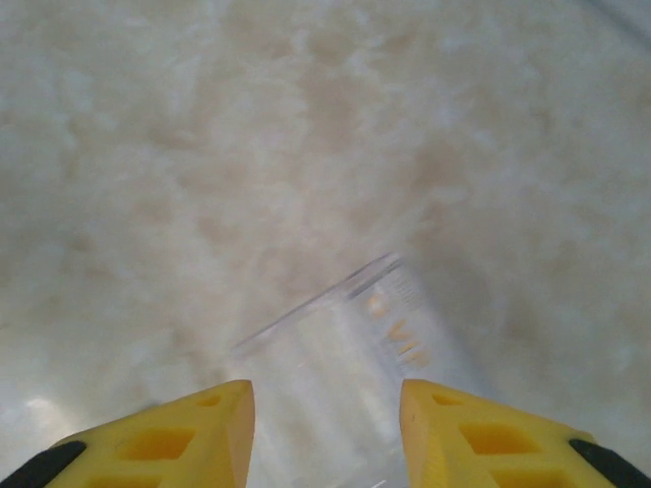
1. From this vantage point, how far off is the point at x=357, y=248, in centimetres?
The camera is 27.8 centimetres from the point at x=357, y=248.
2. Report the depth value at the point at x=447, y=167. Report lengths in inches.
It's 11.7 inches away.
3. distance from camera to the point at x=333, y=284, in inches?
It's 10.6 inches away.
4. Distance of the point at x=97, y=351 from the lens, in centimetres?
It's roughly 25.3 centimetres from the lens.
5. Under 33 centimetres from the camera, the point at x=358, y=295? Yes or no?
Yes
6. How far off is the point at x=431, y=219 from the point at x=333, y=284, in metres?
Somewhere around 0.085 metres.
